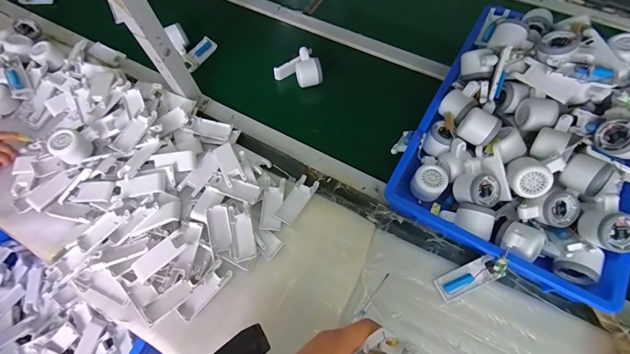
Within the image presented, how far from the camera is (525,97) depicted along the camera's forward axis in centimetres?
57.4

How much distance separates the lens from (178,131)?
0.656 meters

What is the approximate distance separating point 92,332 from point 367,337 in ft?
2.072

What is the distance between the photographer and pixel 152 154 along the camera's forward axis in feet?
1.980

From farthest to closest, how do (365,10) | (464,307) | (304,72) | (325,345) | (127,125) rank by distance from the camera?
(365,10) > (304,72) > (127,125) > (464,307) > (325,345)

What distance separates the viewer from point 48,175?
63.5cm

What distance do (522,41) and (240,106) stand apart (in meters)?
0.610

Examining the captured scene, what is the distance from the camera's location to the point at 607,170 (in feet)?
1.593

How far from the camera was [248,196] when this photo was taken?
578 mm

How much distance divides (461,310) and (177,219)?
50.3cm

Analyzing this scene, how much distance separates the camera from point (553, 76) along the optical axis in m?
0.527

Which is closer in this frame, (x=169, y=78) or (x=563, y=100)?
(x=563, y=100)

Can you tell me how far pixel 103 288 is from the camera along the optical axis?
1.751ft

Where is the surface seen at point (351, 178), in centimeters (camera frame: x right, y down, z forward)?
(7.3, 0.3, 62.1)

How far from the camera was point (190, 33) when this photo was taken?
0.794 meters

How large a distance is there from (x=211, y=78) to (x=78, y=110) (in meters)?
0.292

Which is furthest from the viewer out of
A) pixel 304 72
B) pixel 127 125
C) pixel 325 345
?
pixel 304 72

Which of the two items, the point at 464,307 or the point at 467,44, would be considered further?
the point at 467,44

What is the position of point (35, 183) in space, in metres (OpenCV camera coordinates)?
(-0.568, 0.013, 0.634)

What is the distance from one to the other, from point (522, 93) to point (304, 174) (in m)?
0.433

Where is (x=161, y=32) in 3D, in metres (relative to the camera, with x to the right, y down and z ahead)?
(-0.281, -0.265, 0.572)

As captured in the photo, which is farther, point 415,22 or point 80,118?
point 415,22

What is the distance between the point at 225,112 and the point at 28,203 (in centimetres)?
42.1
